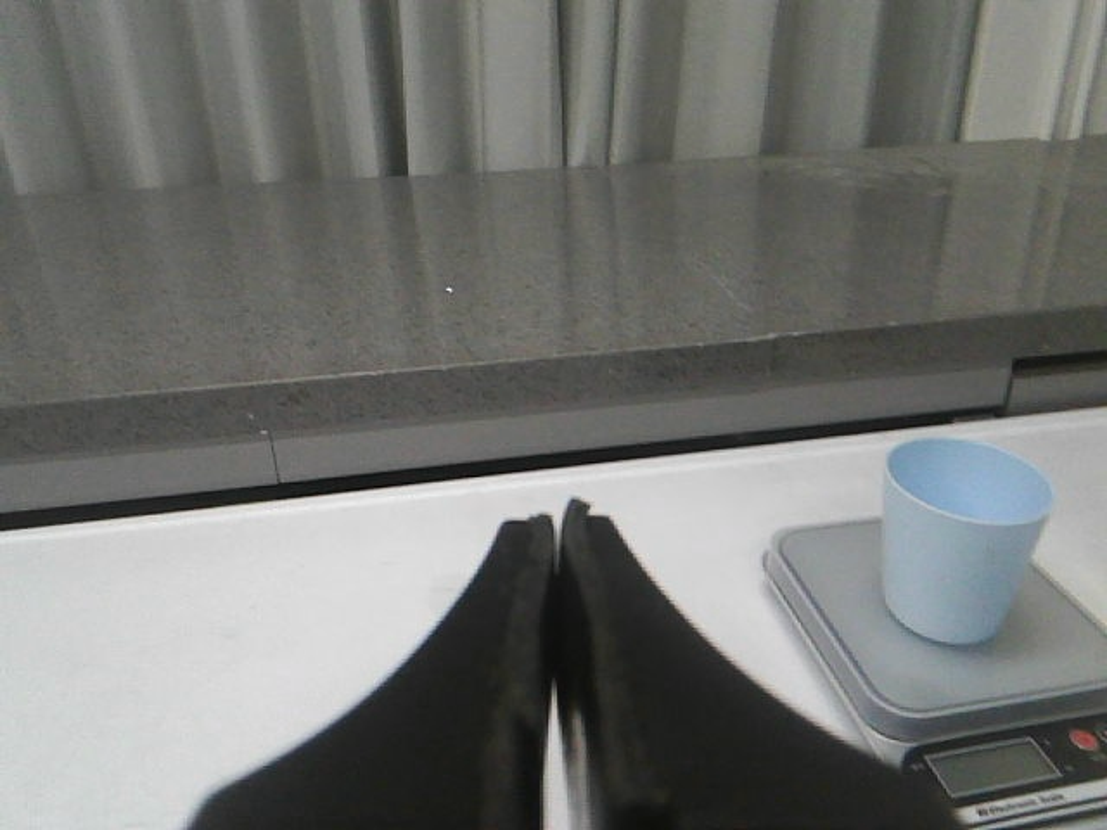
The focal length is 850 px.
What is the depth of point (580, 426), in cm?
65.2
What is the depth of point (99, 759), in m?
0.423
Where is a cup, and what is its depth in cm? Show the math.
Pixel: (952, 483)
Edge pixels: (912, 630), (984, 443)
Size in the image = sqrt((984 - 912)^2 + (630 - 443)^2) = 200 px
Physical size: about 10.2 cm
Distance from the camera = focal length * physical size / size in the image = 850 * 10.2 / 200 = 43.4 cm
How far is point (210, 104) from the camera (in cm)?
110.2
